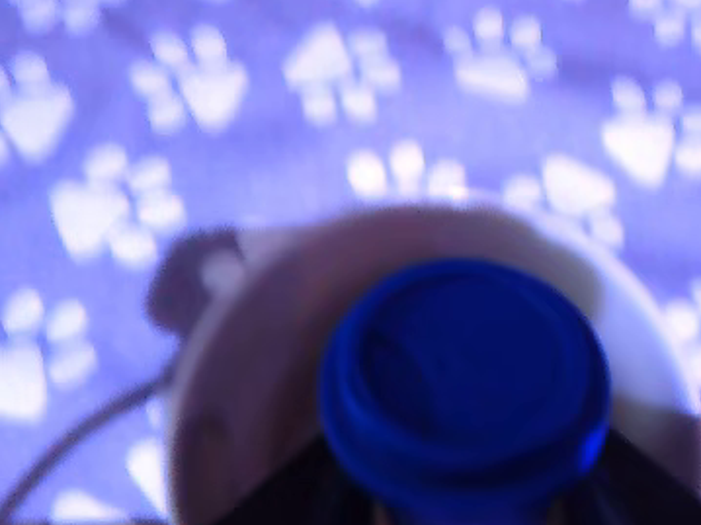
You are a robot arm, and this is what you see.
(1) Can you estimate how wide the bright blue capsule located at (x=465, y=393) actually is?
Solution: ~3.0 cm
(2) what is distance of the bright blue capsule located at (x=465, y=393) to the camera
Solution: ~9.3 cm
